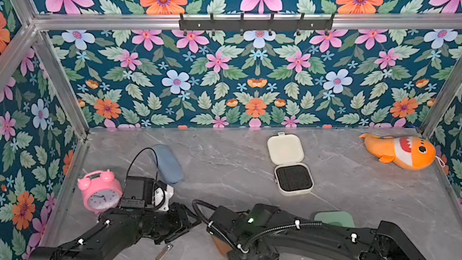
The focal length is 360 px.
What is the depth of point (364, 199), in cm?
105.6
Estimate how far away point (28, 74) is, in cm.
97.5
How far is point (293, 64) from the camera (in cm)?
107.7
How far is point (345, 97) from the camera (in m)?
1.17
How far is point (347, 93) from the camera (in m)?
1.16
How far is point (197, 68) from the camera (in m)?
1.08
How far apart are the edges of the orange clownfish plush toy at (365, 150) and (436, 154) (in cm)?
19.7
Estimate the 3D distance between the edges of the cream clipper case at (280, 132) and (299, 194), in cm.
23.0
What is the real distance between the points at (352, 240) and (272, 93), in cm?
71.3
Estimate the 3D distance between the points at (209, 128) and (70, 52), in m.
0.49
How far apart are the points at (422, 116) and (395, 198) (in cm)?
36.0
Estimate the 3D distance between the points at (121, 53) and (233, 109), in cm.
38.3
